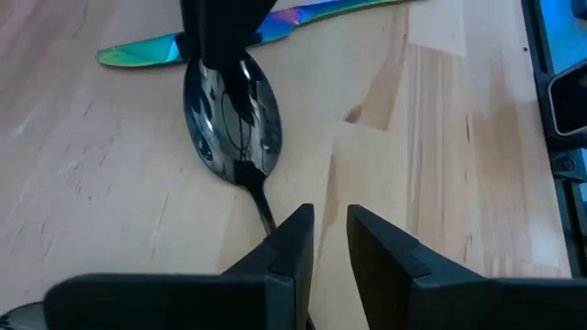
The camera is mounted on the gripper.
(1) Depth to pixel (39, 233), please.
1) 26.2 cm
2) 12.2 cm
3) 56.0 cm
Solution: 2)
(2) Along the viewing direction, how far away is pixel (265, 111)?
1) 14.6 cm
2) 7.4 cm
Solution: 1)
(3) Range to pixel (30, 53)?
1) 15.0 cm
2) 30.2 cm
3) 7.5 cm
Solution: 1)
